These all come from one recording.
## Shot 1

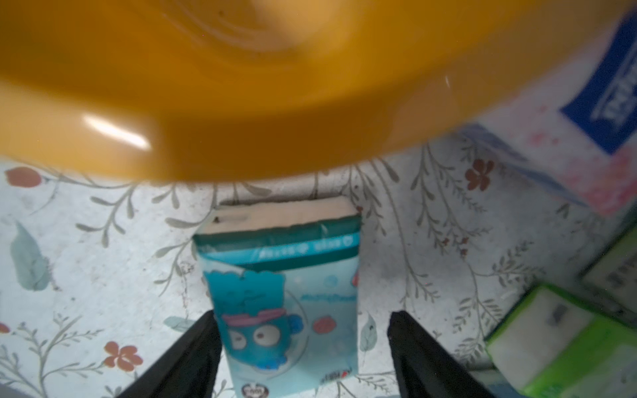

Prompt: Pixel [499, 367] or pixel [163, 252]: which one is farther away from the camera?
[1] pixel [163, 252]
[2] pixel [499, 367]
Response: 2

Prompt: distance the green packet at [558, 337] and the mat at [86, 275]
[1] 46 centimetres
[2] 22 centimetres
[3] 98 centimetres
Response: 2

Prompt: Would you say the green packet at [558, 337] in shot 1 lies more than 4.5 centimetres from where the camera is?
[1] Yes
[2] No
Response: 1

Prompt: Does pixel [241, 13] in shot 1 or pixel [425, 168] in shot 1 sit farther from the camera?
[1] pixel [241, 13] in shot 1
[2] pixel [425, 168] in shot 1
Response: 2

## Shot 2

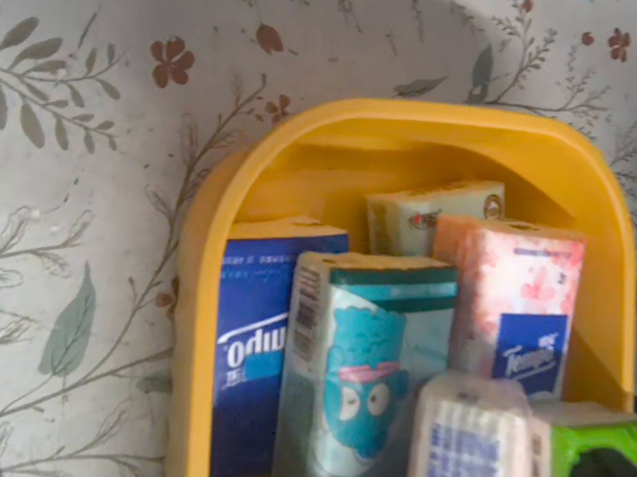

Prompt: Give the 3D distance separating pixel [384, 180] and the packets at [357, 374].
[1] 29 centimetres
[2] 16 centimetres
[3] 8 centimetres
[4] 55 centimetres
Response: 3

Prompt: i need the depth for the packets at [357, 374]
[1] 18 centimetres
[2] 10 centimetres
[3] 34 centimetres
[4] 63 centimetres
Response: 1

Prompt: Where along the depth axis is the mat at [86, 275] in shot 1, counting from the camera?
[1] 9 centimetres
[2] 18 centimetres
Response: 1

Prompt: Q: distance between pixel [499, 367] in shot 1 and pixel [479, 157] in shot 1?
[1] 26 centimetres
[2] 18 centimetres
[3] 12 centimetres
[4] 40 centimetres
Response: 3

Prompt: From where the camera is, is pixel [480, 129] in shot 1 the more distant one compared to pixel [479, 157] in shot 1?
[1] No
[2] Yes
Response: 1

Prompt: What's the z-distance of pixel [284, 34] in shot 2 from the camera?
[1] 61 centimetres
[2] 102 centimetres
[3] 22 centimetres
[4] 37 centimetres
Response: 3

